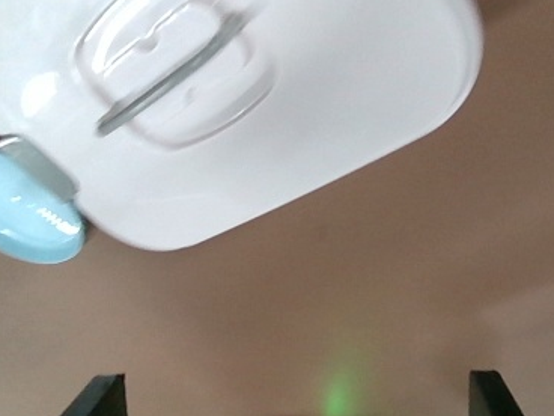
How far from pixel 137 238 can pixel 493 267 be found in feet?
1.195

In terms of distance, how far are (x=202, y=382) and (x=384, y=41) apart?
2.437 feet

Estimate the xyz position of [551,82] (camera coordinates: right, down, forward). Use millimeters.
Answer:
(224, -102, 450)

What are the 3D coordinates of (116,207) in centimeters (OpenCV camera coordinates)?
(-12.0, -0.1, 45.6)

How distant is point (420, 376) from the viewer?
0.774 m

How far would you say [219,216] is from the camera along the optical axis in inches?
17.13

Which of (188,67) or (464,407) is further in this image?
(464,407)

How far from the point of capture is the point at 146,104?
377mm

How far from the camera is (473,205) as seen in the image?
0.556m

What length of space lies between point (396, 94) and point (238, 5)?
10.1cm

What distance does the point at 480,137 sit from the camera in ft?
1.656

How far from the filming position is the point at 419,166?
0.543 metres

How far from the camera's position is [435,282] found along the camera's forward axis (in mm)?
643

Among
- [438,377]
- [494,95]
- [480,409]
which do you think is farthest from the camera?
[438,377]

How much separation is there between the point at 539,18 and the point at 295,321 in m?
0.484

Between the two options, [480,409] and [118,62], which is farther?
[118,62]

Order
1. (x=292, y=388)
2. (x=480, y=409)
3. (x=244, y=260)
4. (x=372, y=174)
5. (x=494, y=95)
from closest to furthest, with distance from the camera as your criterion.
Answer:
(x=480, y=409), (x=494, y=95), (x=372, y=174), (x=244, y=260), (x=292, y=388)

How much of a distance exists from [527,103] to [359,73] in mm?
220

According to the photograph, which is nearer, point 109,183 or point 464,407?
point 109,183

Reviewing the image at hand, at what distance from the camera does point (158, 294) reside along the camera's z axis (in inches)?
31.65

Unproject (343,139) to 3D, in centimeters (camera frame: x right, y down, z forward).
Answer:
(4.2, -4.3, 35.9)

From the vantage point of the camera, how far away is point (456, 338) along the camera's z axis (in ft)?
2.295

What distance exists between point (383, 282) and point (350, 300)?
0.186 feet
